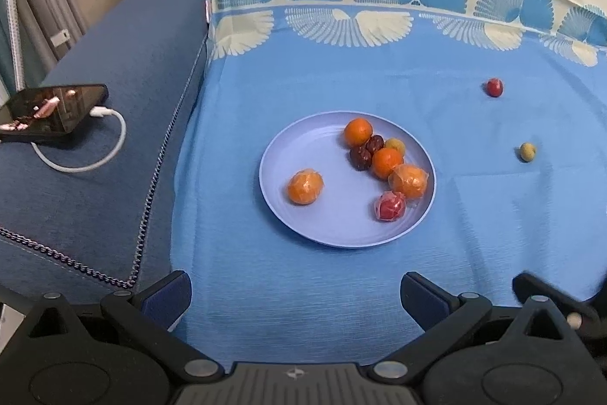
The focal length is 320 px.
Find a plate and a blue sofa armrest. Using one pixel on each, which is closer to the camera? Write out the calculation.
Plate: at (340, 218), depth ≈ 33.8 cm
Blue sofa armrest: at (39, 230), depth ≈ 18.8 cm
Depths: 18.8 < 33.8
Answer: blue sofa armrest
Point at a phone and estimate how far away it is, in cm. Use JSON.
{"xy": [43, 113], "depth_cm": 23.2}
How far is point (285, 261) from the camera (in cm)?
31.3
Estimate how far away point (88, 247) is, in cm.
21.7
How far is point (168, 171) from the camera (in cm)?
36.8
